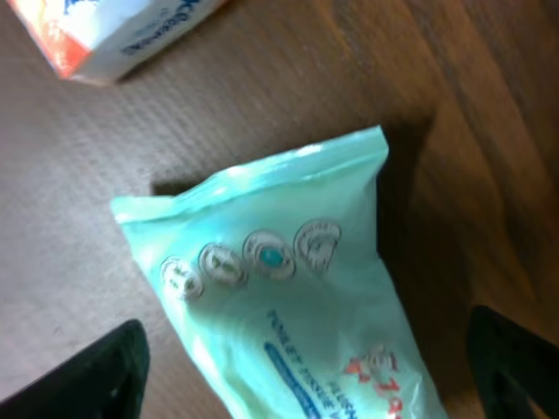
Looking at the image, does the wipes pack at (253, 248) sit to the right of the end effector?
No
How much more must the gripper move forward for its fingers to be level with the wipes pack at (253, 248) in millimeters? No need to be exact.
17 millimeters
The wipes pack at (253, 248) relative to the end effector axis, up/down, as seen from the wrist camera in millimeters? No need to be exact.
18 millimeters up
